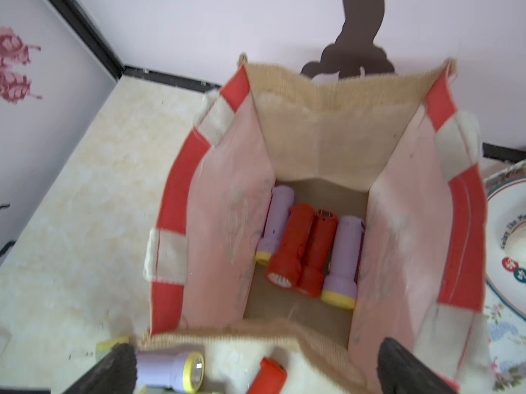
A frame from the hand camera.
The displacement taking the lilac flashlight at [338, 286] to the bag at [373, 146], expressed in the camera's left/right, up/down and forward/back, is 2.0 centimetres right, 16.3 centimetres up and 5.8 centimetres back.
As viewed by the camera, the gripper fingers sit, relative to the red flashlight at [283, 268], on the left.
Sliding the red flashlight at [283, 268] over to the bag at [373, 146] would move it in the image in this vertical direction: up.
